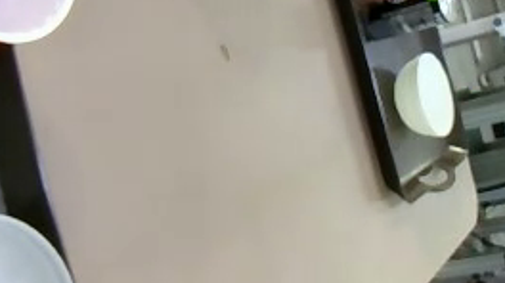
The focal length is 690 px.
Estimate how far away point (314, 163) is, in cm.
73.4
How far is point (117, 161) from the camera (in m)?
0.492
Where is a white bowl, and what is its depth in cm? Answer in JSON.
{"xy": [423, 85], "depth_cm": 89.0}
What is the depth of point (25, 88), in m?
0.435
